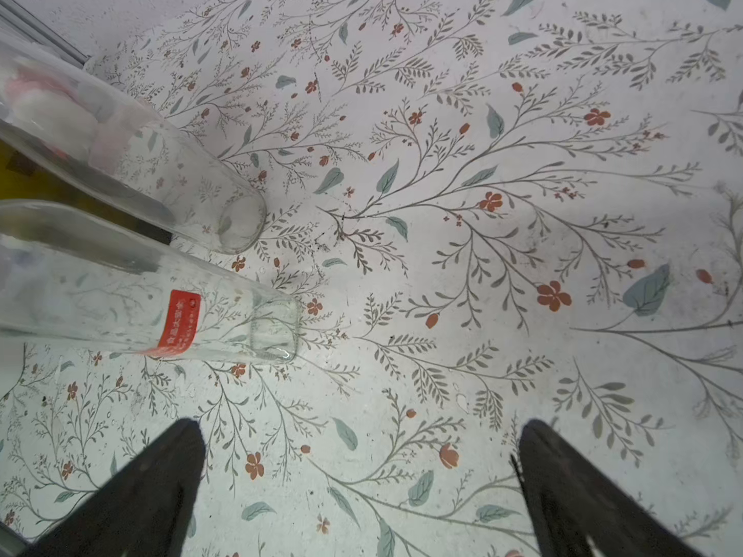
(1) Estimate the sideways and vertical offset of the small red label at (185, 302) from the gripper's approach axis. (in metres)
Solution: 0.103 left / 0.029 down
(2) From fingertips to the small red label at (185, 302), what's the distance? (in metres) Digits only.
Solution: 0.148
